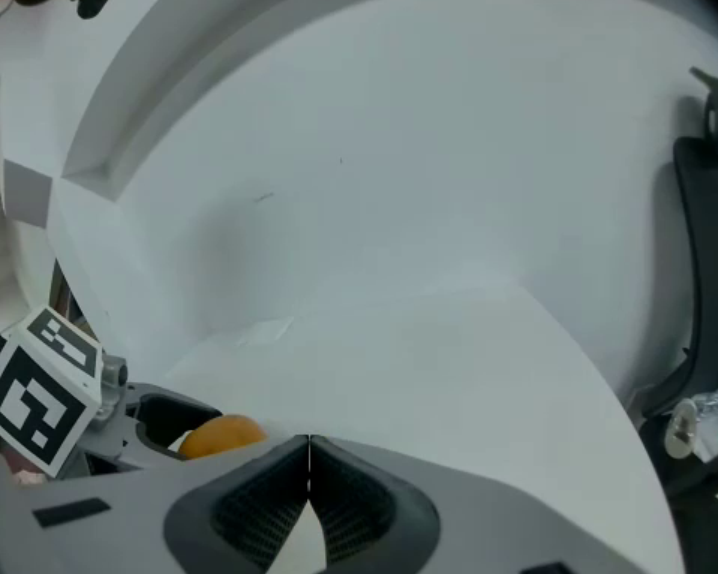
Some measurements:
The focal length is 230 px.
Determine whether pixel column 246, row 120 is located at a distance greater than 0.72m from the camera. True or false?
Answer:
False.
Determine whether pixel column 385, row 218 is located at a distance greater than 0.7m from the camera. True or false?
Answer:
False.
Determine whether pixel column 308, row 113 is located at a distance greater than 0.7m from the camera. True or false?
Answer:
False.
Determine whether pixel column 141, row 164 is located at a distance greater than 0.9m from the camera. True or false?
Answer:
False.
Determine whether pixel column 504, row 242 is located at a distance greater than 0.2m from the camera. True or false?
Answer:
True.
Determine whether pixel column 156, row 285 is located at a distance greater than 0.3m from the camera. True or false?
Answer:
True.
